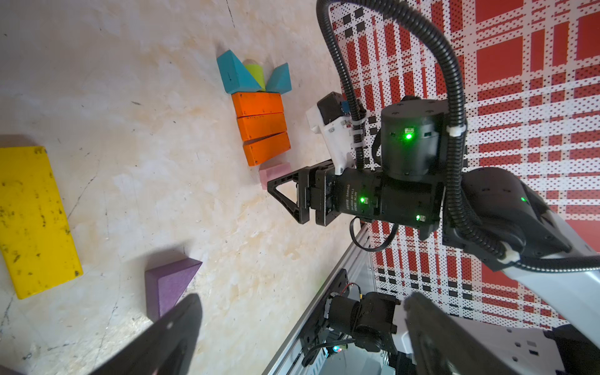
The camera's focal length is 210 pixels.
the lime cylinder near (255,74) left-right relation to gripper = left
the lime cylinder near (255,74) forward distance from tips along the gripper's axis = 26.7 cm
tool-frame up/down offset to the lime cylinder near (255,74) = up by 8.5 cm
